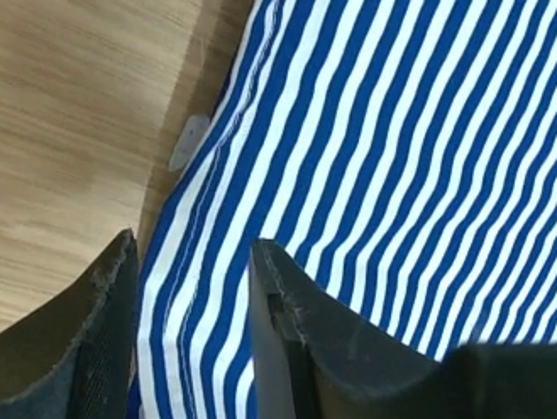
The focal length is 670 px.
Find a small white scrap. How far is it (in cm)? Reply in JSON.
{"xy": [197, 126], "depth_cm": 16.9}
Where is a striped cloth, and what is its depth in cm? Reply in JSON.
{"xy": [483, 117], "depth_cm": 20.3}
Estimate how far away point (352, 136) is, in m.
0.187
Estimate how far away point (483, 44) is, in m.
0.193
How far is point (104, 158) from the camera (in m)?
0.163
